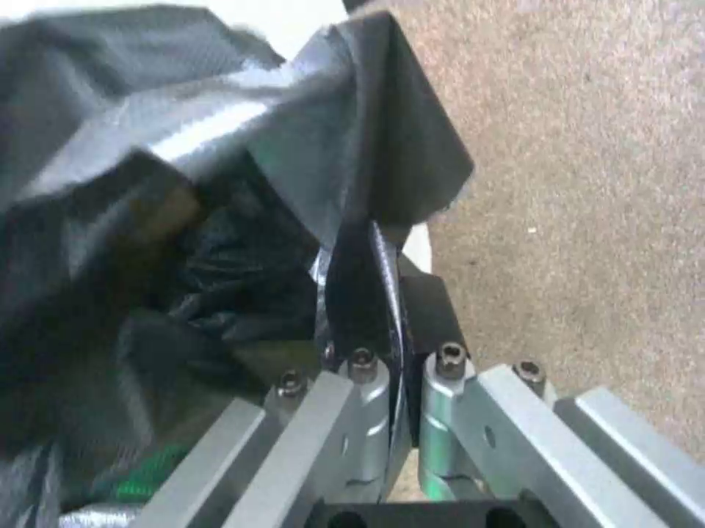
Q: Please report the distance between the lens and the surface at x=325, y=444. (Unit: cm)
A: approximately 7.0 cm
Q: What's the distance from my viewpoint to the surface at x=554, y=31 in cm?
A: approximately 34.1 cm
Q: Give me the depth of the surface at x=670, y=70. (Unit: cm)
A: approximately 29.3 cm
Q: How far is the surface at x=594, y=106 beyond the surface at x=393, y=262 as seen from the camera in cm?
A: approximately 19.4 cm
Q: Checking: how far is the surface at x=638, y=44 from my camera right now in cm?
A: approximately 30.8 cm
